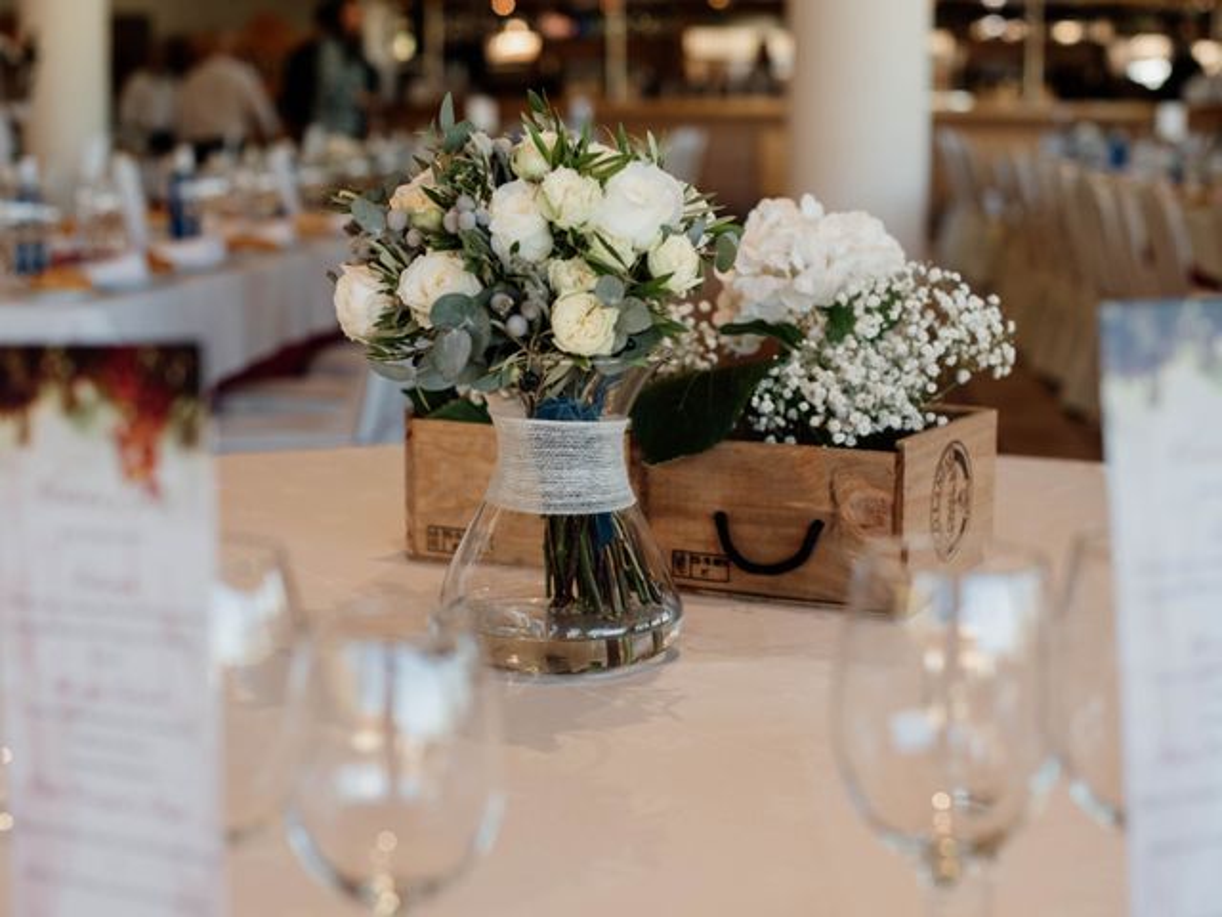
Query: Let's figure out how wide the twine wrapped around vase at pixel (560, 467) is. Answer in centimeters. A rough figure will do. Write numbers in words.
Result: Eight centimetres.
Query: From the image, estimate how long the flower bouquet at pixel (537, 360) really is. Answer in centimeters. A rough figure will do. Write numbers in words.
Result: Thirty-six centimetres.
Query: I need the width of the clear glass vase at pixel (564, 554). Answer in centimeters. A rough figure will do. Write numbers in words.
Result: Sixteen centimetres.
